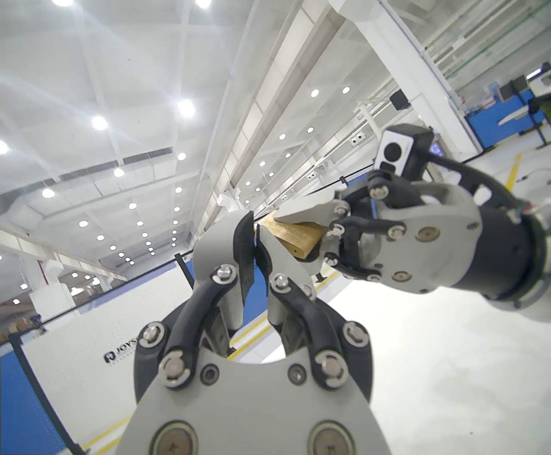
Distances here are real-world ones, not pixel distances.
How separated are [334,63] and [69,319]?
953.0 cm

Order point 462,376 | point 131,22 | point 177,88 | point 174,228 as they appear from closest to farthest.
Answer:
point 462,376 → point 131,22 → point 177,88 → point 174,228

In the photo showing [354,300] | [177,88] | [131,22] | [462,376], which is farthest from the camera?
[177,88]

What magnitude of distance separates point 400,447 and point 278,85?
872.7 cm

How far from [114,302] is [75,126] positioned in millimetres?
6668

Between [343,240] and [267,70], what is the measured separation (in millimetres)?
9055

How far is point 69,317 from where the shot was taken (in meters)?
1.717

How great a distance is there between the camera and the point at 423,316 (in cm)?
38.7

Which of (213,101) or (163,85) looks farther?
(213,101)

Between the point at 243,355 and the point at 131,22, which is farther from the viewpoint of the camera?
the point at 131,22

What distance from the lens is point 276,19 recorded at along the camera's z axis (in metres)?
5.906

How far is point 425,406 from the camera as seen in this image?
238 mm

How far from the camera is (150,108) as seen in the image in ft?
20.864

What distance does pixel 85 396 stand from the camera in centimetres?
157.1

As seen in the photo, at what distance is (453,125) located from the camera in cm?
479.8

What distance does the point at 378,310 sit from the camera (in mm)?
487

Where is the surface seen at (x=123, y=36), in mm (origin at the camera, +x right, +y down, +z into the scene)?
(-3231, -4557, 4419)

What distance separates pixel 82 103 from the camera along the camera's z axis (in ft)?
17.053

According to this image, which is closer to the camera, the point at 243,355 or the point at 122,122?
the point at 243,355

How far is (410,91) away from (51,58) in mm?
8877

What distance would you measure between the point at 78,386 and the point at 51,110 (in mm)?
6892

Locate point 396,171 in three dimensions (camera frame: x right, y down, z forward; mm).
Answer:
(129, -56, 191)

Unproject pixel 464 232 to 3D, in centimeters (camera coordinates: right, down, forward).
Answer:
(12.2, 0.1, 11.6)
